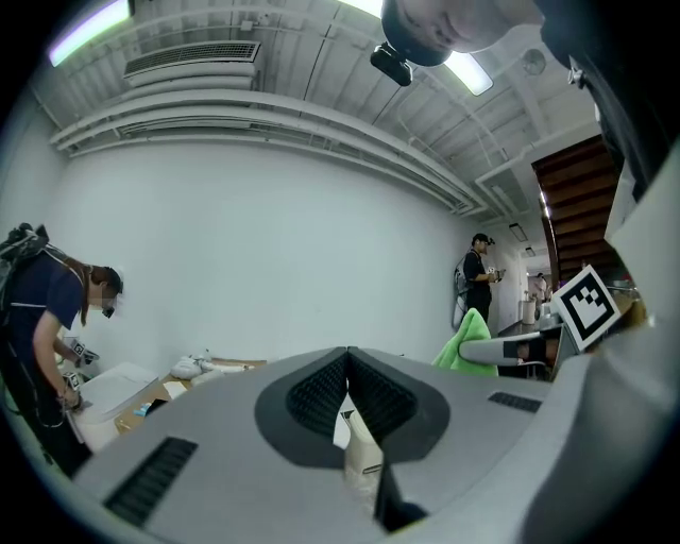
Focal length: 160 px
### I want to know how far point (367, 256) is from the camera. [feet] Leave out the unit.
4.9

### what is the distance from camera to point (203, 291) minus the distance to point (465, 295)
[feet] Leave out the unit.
-2.8

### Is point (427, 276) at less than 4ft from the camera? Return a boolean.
false

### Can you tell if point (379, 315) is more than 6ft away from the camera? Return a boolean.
false

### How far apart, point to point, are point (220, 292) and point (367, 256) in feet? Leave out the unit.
4.2

